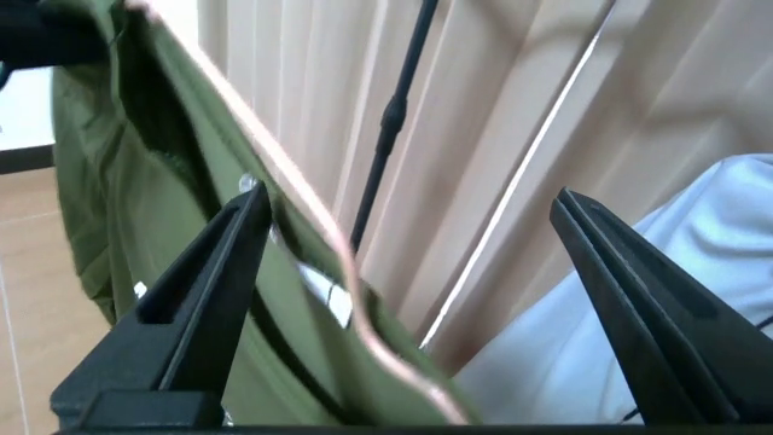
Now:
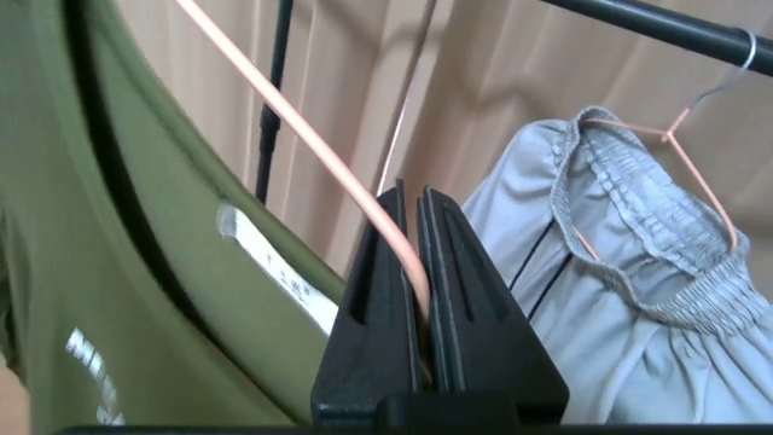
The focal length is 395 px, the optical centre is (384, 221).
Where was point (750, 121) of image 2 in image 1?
out of view
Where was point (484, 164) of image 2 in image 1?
[649, 196]
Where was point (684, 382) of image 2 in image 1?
out of view
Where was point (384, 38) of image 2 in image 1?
[532, 31]
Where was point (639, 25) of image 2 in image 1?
out of view
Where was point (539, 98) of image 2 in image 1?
[754, 122]
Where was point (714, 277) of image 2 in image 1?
out of view
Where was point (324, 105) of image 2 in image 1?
[447, 105]
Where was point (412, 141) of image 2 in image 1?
[556, 158]
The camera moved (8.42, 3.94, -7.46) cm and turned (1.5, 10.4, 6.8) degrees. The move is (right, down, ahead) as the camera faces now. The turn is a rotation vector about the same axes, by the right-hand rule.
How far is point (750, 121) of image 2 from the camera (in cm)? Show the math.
In image 1: out of view, so can't triangulate
Estimated depth ≈ 48.1 cm
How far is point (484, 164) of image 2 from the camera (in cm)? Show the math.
In image 1: (649, 196)
Lens distortion: small
Corrected for the turn = (649, 196) rotated by (-1.5, -10.4, -6.8) degrees = (552, 184)
Disparity in x = 552 − 484 = 68 px
Pixels from centre = 552 − 384 = 168 px
Depth = (focal length × move right − pixels from centre × move ahead) ÷ disparity = (395 × 8.42 − 168 × (-7.46)) ÷ 68 = (3325.9 − (-1253.28)) ÷ 68 = 4579.18 ÷ 68 = 67.3 cm
